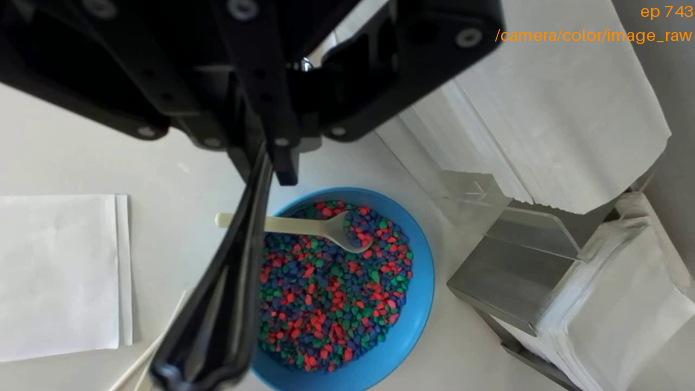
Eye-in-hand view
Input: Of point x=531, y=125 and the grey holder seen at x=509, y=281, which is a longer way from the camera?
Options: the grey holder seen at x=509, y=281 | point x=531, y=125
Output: the grey holder seen at x=509, y=281
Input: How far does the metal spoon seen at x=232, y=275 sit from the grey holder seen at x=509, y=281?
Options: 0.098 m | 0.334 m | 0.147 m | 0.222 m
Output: 0.334 m
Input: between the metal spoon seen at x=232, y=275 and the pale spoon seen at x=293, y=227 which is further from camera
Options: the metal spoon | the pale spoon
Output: the pale spoon
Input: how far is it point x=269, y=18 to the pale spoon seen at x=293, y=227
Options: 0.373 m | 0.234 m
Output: 0.234 m
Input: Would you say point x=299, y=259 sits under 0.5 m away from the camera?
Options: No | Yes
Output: Yes
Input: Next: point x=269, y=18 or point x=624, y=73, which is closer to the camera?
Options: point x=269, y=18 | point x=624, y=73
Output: point x=269, y=18
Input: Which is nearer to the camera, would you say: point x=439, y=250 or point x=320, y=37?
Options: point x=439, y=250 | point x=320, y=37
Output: point x=320, y=37
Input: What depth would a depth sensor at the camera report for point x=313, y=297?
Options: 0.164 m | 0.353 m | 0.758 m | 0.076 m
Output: 0.353 m
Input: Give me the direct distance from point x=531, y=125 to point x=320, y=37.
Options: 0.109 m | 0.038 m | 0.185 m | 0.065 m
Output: 0.185 m
